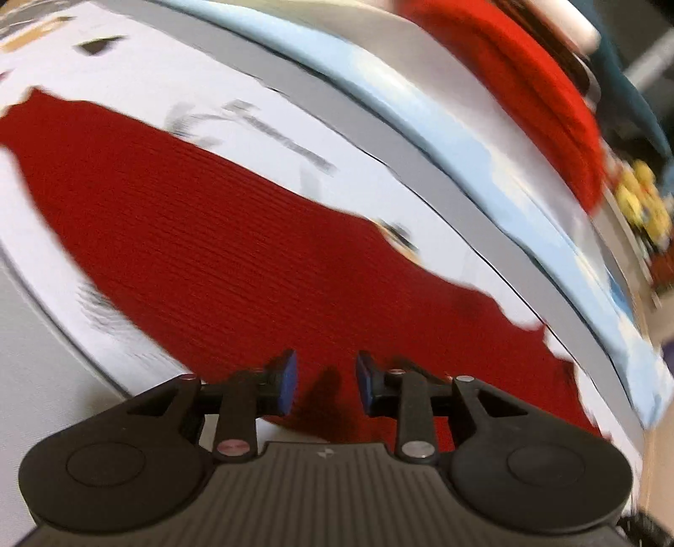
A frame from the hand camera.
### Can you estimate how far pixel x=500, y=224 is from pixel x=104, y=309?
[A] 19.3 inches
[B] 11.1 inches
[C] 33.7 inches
A

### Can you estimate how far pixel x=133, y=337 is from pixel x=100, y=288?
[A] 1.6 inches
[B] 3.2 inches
A

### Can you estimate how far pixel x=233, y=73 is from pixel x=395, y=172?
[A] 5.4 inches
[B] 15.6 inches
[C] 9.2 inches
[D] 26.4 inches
C

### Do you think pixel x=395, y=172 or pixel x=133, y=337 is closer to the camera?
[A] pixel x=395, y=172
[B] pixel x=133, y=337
B

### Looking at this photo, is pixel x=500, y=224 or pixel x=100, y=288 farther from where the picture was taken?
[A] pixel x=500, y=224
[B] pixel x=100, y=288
A

